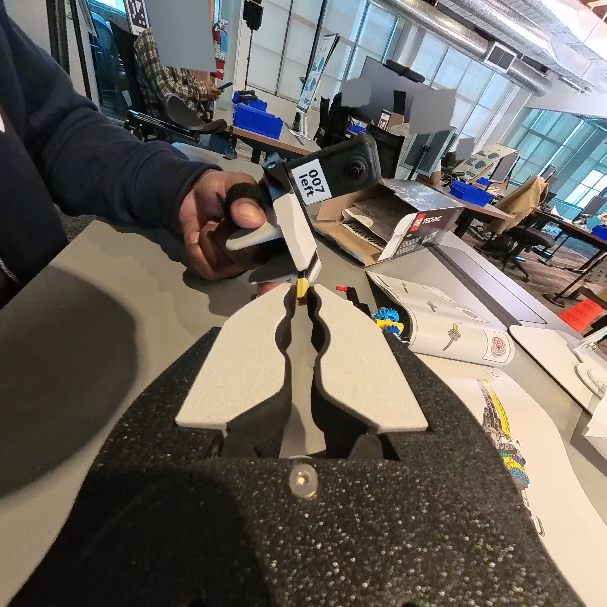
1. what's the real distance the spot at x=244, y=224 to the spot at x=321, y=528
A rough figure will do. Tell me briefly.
Estimated: 16 cm.
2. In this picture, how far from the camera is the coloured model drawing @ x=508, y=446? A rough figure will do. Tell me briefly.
Roughly 21 cm.
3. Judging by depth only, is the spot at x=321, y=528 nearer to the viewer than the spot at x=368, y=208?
yes
